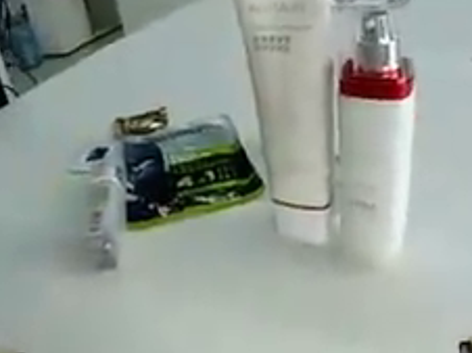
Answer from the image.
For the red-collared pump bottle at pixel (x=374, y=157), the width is 40 millimetres.
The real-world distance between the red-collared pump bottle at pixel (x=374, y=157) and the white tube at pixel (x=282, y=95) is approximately 63 millimetres.
